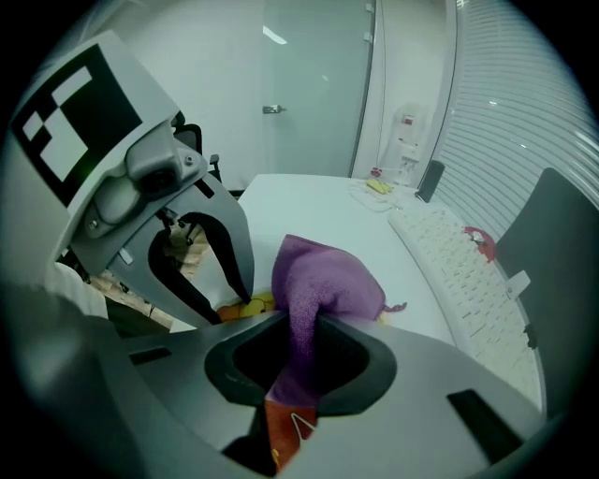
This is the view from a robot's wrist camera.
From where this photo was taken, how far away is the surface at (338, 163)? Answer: 1.33 meters or so.
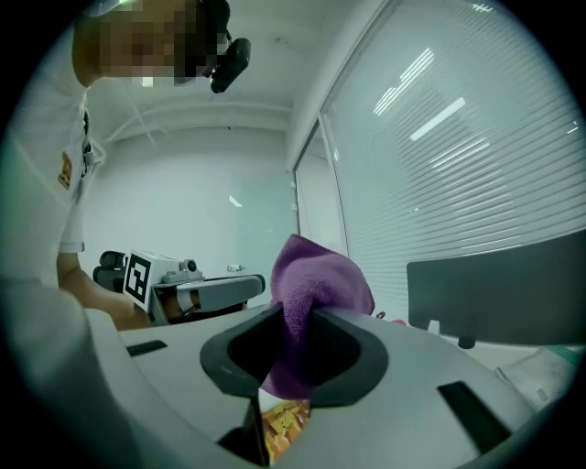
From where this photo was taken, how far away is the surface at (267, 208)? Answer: 1.79 meters or so.
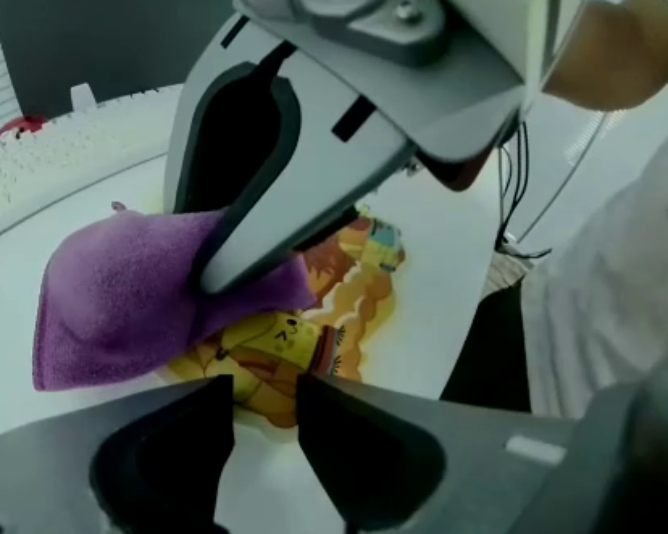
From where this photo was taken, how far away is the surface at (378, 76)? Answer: 0.07 meters or so.
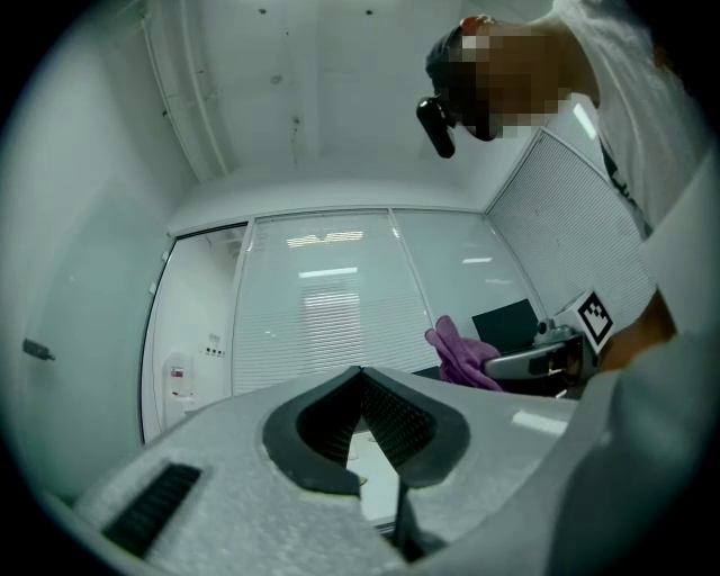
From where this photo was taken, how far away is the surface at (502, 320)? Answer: 0.90 meters or so.
